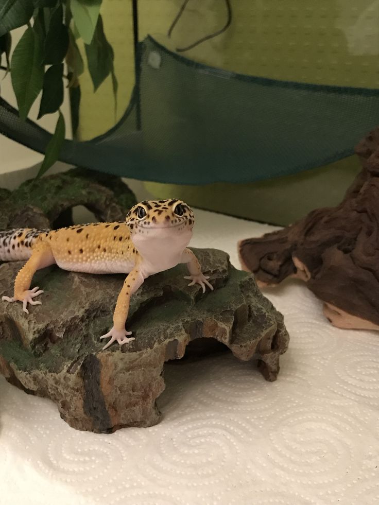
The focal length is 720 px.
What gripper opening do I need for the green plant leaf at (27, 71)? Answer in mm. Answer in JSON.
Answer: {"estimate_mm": 16}
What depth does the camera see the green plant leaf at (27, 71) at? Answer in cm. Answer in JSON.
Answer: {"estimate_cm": 35.6}
